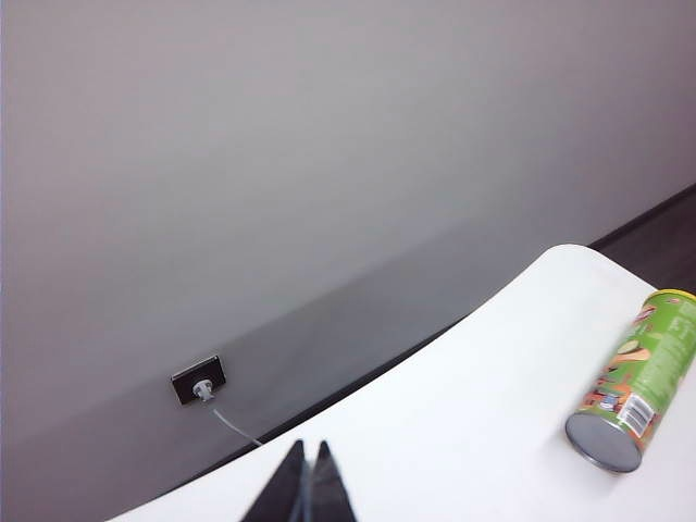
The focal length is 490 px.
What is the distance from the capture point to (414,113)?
834 mm

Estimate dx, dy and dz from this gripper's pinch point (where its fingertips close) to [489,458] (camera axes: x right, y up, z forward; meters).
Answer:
(0.138, -0.152, 0.386)

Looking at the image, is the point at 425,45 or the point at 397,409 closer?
the point at 397,409

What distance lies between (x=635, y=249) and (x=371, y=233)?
1085mm

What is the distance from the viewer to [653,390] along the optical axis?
0.45m

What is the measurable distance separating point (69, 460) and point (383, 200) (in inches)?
27.85

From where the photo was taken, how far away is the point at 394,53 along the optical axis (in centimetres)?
74.0

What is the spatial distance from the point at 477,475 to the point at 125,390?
2.018 feet

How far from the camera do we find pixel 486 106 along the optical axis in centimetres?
92.0

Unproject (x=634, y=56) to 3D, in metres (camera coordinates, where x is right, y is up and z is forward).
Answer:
(0.603, 0.449, 1.078)

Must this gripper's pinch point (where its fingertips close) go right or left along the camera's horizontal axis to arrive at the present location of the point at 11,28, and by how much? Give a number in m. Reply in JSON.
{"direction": "left", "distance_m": 0.318}

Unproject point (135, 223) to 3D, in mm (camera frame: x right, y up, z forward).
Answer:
(-299, 52, 668)

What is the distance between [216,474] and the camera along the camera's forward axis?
473 millimetres

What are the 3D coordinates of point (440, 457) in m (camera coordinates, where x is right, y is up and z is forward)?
(0.082, -0.190, 0.483)

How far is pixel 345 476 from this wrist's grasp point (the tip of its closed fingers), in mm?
411

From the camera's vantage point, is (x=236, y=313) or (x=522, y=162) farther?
(x=522, y=162)

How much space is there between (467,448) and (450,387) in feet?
0.23

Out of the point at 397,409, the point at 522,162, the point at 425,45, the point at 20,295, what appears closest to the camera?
the point at 397,409

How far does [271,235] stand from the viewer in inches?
32.09

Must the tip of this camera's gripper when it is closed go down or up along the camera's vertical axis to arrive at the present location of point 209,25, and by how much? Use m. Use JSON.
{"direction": "up", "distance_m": 0.310}

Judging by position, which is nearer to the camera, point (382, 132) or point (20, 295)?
point (20, 295)

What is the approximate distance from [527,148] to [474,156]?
0.518 feet

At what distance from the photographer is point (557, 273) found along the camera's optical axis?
0.66 meters

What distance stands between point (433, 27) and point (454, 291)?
0.66m

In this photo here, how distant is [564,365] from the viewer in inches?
21.86

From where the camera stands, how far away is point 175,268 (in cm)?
74.7

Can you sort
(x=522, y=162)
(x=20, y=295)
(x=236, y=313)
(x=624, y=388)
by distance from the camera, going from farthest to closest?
(x=522, y=162)
(x=236, y=313)
(x=20, y=295)
(x=624, y=388)
